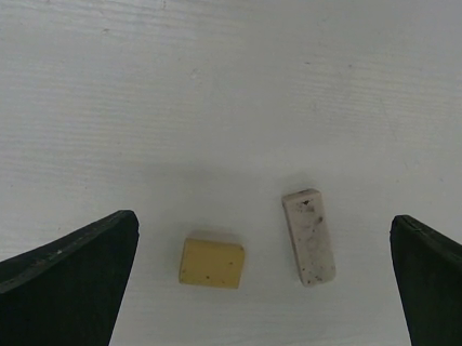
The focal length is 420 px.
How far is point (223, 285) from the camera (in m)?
0.227
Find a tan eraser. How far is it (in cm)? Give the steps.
Pixel: (212, 264)
Opposite edges: (180, 259), (243, 268)
Apparent size = √((243 - 180)² + (268 - 259)²) = 64 px
Real size ≈ 3.3 cm
Depth = focal length · real size / apparent size = 420 · 3.3 / 64 = 21.7 cm
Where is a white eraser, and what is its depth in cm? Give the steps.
Pixel: (308, 238)
Opposite edges: (300, 191), (318, 284)
Apparent size = √((318 - 300)² + (284 - 191)²) = 95 px
Real size ≈ 5.6 cm
Depth = focal length · real size / apparent size = 420 · 5.6 / 95 = 24.8 cm
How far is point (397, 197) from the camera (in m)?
0.256
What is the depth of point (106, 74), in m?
0.205
